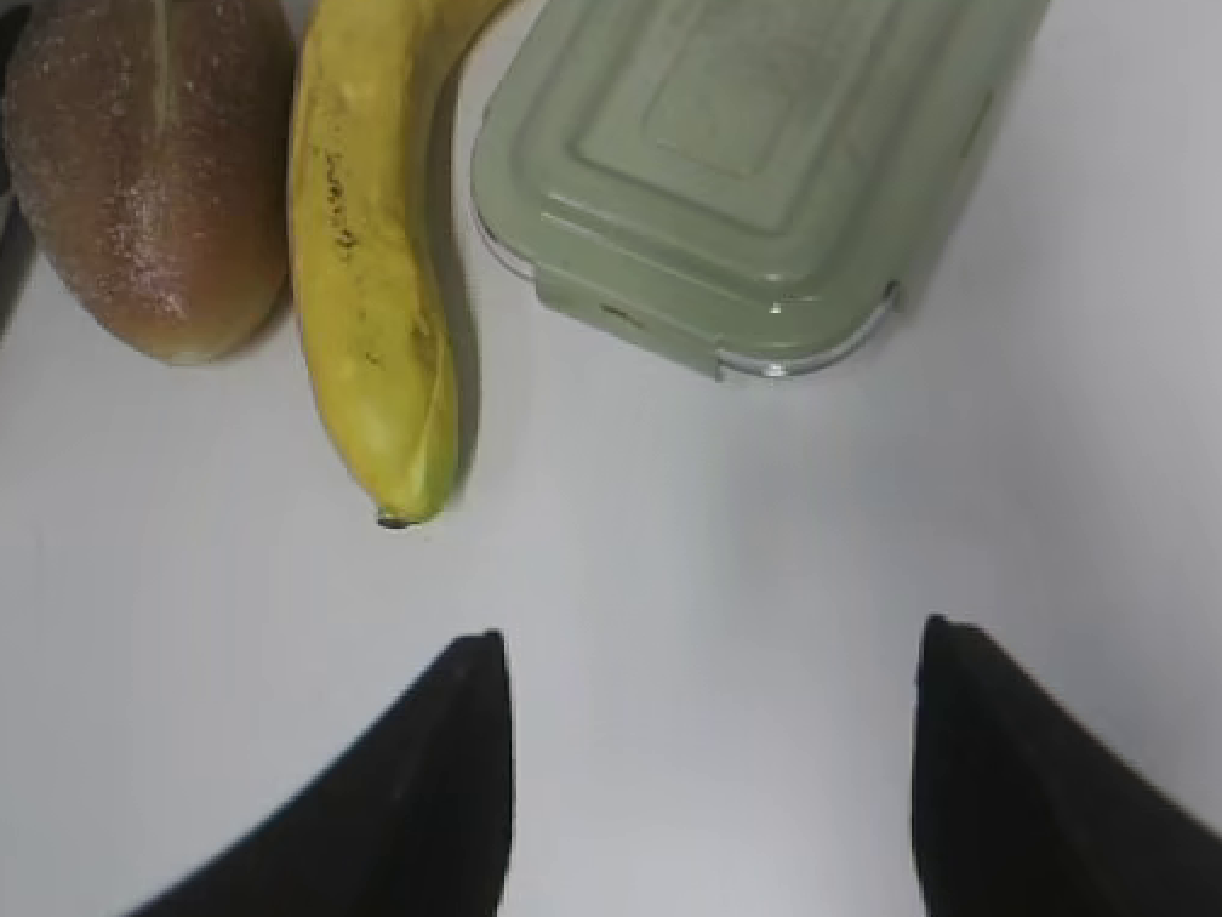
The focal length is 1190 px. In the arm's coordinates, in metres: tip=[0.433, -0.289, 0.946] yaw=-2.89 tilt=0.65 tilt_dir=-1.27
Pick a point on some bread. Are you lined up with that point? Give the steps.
Bread: pixel (151, 141)
Spot straight below the gripper: (724, 722)
Error right in the picture ≈ -0.132 m
Error up in the picture ≈ 0.134 m
Picture right, in the arm's axes = (cos(yaw), sin(yaw)) = (cos(-2.89), sin(-2.89)) = (-0.969, -0.249)
Picture up, in the arm's axes = (-sin(yaw), cos(yaw)) = (0.249, -0.969)
Move = error right · picture right + error up · picture up = -0.132 · (-0.969, -0.249) + 0.134 · (0.249, -0.969) = (0.161, -0.097) m
Goal = tip + move = (0.433, -0.289) + (0.161, -0.097) = (0.594, -0.386) m
Distance to move = √(0.161² + (-0.097)²) = 0.188 m
Lined up (within 0.02 m)? 0.188 ≥ 0.02, so no
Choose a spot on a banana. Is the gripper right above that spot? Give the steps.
Banana: pixel (377, 214)
Spot straight below the gripper: (724, 722)
Error right in the picture ≈ -0.083 m
Error up in the picture ≈ 0.123 m
Picture right, in the arm's axes = (cos(yaw), sin(yaw)) = (cos(-2.89), sin(-2.89)) = (-0.969, -0.249)
Picture up, in the arm's axes = (-sin(yaw), cos(yaw)) = (0.249, -0.969)
Move = error right · picture right + error up · picture up = -0.083 · (-0.969, -0.249) + 0.123 · (0.249, -0.969) = (0.111, -0.099) m
Goal = tip + move = (0.433, -0.289) + (0.111, -0.099) = (0.544, -0.388) m
Distance to move = √(0.111² + (-0.099)²) = 0.149 m
Lined up (within 0.02 m)? 0.149 ≥ 0.02, so no
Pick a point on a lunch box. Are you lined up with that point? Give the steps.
Lunch box: pixel (767, 132)
Spot straight below the gripper: (724, 722)
Error right in the picture ≈ 0.011 m
Error up in the picture ≈ 0.125 m
Picture right, in the arm's axes = (cos(yaw), sin(yaw)) = (cos(-2.89), sin(-2.89)) = (-0.969, -0.249)
Picture up, in the arm's axes = (-sin(yaw), cos(yaw)) = (0.249, -0.969)
Move = error right · picture right + error up · picture up = 0.011 · (-0.969, -0.249) + 0.125 · (0.249, -0.969) = (0.020, -0.124) m
Goal = tip + move = (0.433, -0.289) + (0.020, -0.124) = (0.453, -0.413) m
Distance to move = √(0.020² + (-0.124)²) = 0.126 m
Lined up (within 0.02 m)? 0.126 ≥ 0.02, so no
